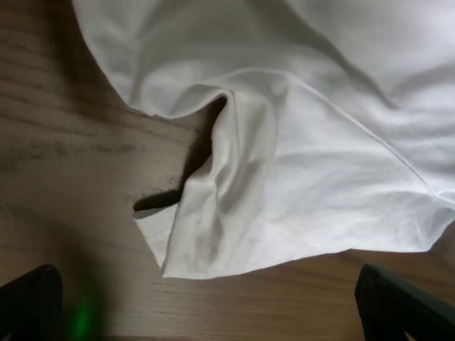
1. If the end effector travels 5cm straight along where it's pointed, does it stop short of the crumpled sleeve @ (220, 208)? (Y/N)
Y.
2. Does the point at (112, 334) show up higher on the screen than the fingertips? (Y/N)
N.
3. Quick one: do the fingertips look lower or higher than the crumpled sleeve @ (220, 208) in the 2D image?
Lower.
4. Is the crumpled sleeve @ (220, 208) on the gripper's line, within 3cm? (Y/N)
Y.
